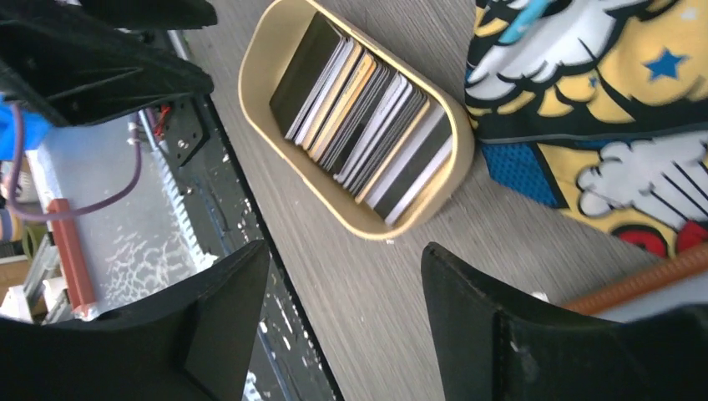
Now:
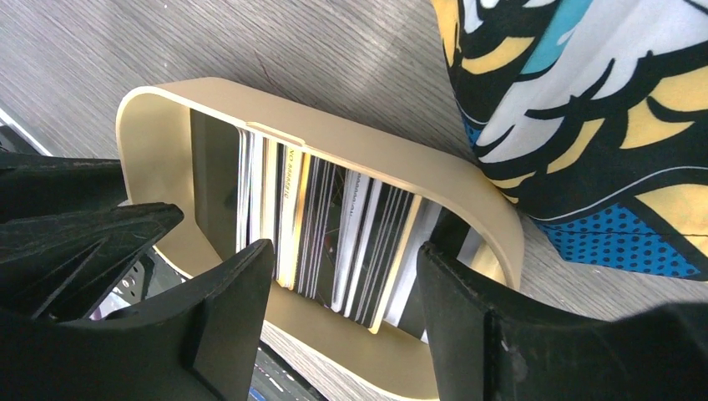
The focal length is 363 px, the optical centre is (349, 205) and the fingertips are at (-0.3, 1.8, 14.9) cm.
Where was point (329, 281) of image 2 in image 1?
[344, 159]
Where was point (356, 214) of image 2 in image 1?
[383, 114]
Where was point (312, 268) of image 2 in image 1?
[337, 148]
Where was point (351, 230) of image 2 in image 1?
[375, 124]
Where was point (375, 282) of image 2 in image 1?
[371, 168]
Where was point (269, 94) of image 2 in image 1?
[364, 32]
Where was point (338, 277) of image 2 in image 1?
[353, 157]
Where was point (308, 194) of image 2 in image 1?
[360, 94]
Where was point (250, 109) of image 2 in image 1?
[353, 28]
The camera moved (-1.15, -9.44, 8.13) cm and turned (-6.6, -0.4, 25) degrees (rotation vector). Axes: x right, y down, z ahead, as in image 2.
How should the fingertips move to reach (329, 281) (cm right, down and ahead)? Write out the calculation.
In image 1: (344, 159)
Lens distortion: small
Corrected for the turn = (344, 159) rotated by (6.6, 0.4, -25) degrees = (318, 123)
Parallax in y = 123 − 281 = -158 px
Pixels from centre = 123 − 205 = -82 px
Depth = (focal length × move down − pixels from centre × move ahead) / parallax = (363 × (-9.44) − (-82) × 8.13) / (-158) = (-3426.72 − (-666.66)) / (-158) = -2760.06 / (-158) = 17.5 cm
Right of the camera = (x − centre x) × depth / focal length = (329 − 349) × 17.5 / 363 = -1.0 cm
Down from the camera = (y − centre y) × depth / focal length = (281 − 205) × 17.5 / 363 = 3.7 cm
From the fingertips = (right, down, depth) − fingertips = (-1.0, 3.7, 17.5) − (-0.3, 1.8, 14.9) = (-0.7, 1.9, 2.6) cm
Would the fingertips close on that exact spot? no
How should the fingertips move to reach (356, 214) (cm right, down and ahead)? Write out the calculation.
In image 1: (383, 114)
Lens distortion: small
Corrected for the turn = (383, 114) rotated by (6.6, 0.4, -25) degrees = (334, 63)
Parallax in y = 63 − 214 = -151 px
Pixels from centre = 63 − 205 = -142 px
Depth = (focal length × move down − pixels from centre × move ahead) / parallax = (363 × (-9.44) − (-142) × 8.13) / (-151) = (-3426.72 − (-1154.46)) / (-151) = -2272.26 / (-151) = 15.0 cm
Right of the camera = (x − centre x) × depth / focal length = (356 − 349) × 15.0 / 363 = 0.3 cm
Down from the camera = (y − centre y) × depth / focal length = (214 − 205) × 15.0 / 363 = 0.4 cm
From the fingertips = (right, down, depth) − fingertips = (0.3, 0.4, 15.0) − (-0.3, 1.8, 14.9) = (0.6, -1.4, 0.1) cm
Would the fingertips close on that exact spot? maybe
